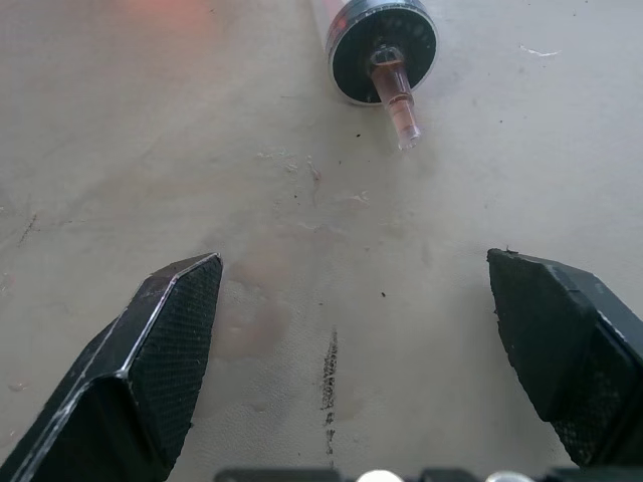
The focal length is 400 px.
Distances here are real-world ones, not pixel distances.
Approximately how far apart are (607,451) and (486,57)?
118 mm

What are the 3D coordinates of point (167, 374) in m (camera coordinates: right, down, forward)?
(-0.026, 0.024, 0.070)

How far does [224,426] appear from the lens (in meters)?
0.09

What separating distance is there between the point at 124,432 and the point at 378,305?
0.07m

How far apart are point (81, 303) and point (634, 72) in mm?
183

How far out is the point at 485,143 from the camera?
0.12 metres

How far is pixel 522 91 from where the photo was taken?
0.417ft

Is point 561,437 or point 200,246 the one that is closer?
point 561,437

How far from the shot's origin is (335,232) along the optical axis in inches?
4.46

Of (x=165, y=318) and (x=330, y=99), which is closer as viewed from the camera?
(x=165, y=318)

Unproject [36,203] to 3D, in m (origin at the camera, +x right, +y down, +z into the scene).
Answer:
(-0.083, -0.011, 0.117)

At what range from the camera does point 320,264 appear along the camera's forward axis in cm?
11.0

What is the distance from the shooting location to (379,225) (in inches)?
4.47

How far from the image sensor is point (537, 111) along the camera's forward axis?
12.5 centimetres

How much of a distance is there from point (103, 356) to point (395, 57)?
0.321 ft

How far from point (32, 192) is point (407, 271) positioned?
4.46 inches

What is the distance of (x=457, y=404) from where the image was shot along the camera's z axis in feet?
0.31

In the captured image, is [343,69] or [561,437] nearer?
[561,437]

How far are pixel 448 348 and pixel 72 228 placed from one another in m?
0.11

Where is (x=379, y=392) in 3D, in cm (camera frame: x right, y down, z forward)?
(1.6, 3.7, 9.6)

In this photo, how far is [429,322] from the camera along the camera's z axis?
102mm
